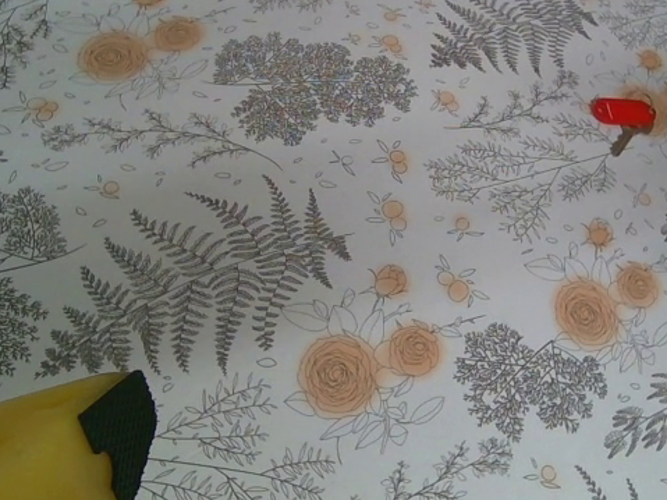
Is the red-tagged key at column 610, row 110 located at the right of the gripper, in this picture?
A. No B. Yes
B.
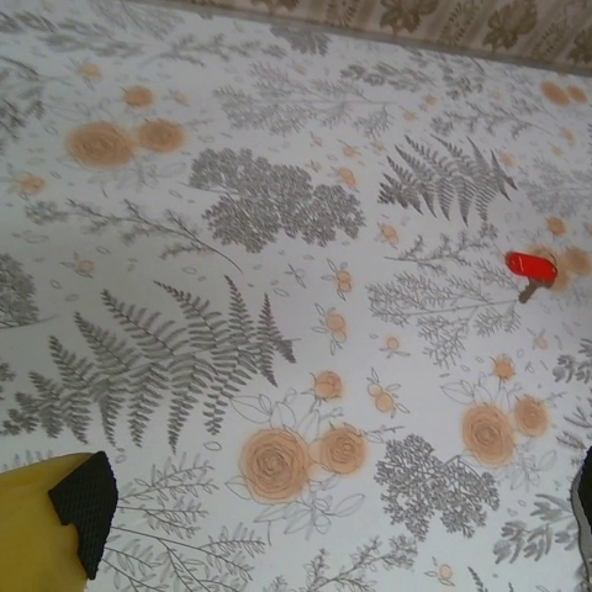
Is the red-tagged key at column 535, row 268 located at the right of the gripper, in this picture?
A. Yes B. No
A.
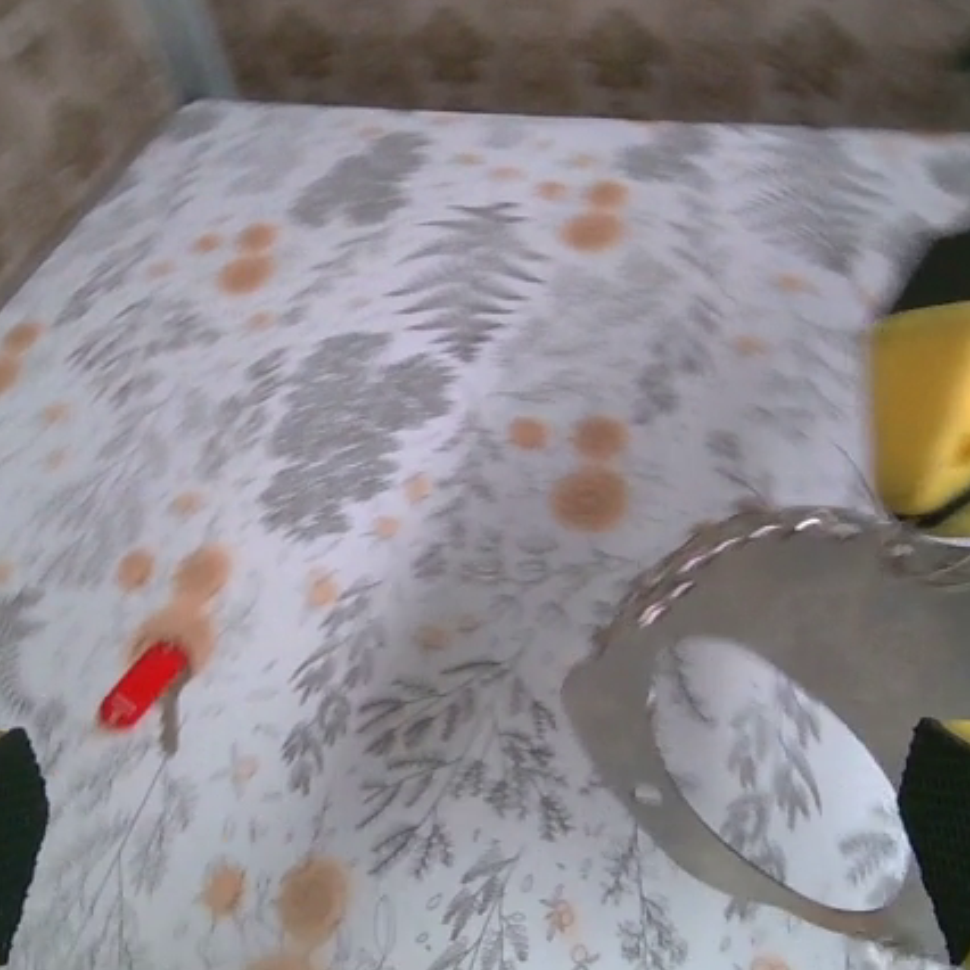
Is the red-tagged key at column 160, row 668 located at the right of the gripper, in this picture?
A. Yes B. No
B.
